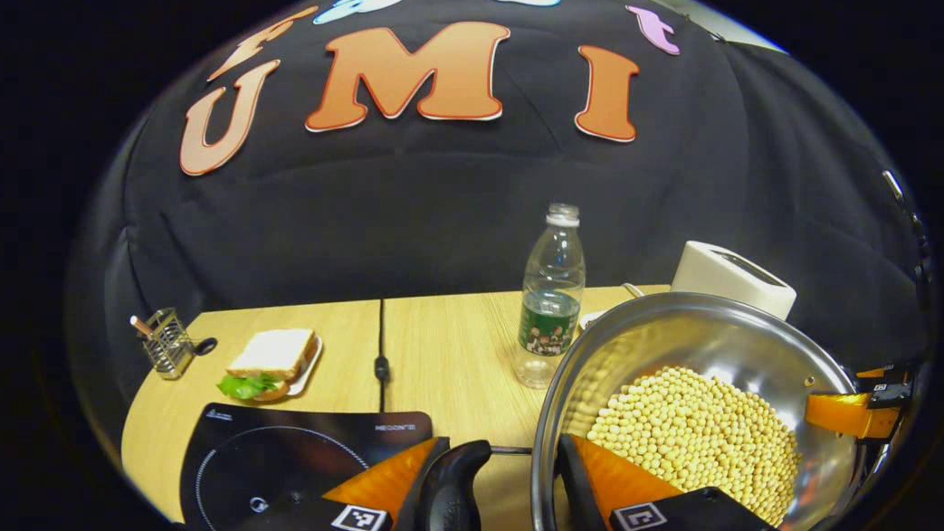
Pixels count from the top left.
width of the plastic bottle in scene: 59 millimeters.
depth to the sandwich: 255 millimeters.
